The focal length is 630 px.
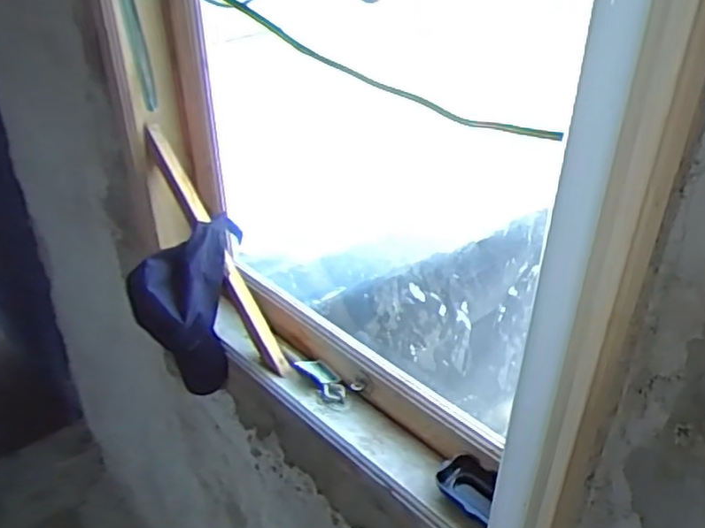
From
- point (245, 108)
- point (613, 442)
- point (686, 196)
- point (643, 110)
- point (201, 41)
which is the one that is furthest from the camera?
point (245, 108)

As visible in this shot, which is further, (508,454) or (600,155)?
(508,454)

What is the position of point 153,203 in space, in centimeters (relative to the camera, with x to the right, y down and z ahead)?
(-28.0, -8.4, 91.1)

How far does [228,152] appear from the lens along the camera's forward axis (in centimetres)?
93.9

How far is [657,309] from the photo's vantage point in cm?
37.2

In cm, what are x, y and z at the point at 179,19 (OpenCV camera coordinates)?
(-21.7, -30.9, 82.3)

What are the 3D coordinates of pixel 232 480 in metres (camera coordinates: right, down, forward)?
(-0.193, 0.351, 1.011)

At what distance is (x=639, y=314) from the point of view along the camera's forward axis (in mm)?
381

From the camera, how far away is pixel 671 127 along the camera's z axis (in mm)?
298

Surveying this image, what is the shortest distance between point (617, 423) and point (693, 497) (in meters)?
0.064

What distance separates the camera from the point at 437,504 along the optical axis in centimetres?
65.3

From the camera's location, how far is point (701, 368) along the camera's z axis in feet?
1.176

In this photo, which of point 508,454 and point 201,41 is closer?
point 508,454

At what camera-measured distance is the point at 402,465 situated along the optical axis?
2.302ft

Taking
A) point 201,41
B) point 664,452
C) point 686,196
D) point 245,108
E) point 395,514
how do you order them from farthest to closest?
point 245,108, point 201,41, point 395,514, point 664,452, point 686,196

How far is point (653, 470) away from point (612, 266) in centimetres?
16.0

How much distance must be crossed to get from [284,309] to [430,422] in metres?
0.263

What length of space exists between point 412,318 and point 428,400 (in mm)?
109

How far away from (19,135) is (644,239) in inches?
53.31

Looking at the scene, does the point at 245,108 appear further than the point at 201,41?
Yes

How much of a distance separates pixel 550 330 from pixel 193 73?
0.671 metres

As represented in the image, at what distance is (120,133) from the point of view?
88.5 centimetres

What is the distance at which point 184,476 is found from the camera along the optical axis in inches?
49.53
